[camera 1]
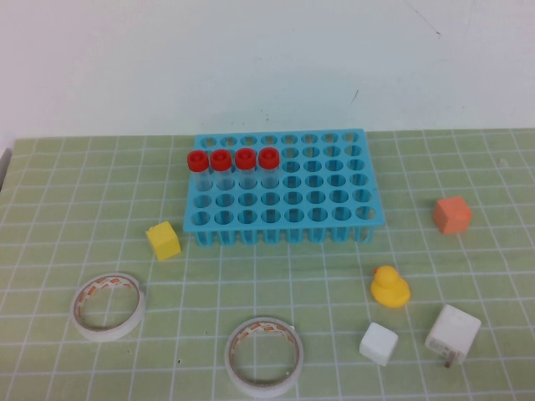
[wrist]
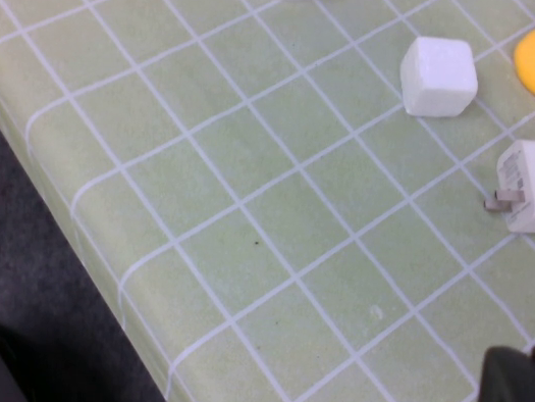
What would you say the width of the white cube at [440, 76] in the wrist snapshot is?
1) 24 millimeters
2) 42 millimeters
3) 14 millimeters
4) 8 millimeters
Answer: 2
